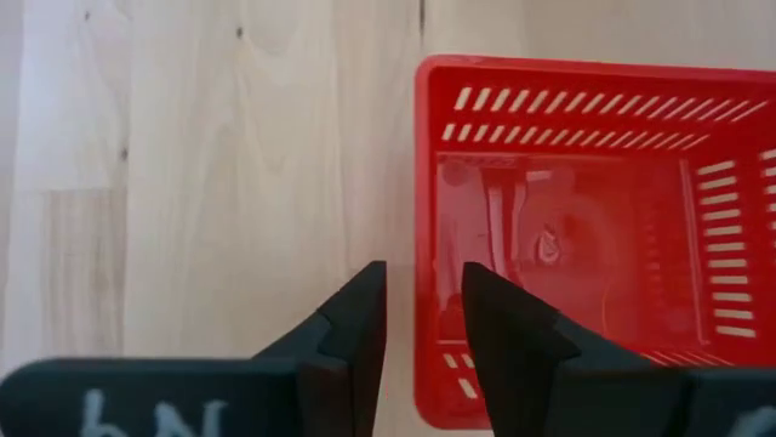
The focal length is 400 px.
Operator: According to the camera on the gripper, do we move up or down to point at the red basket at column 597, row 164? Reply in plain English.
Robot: In the picture, up.
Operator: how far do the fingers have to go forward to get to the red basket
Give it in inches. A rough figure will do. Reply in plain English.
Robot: Still 3 in.
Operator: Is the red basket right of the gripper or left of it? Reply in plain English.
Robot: Right.
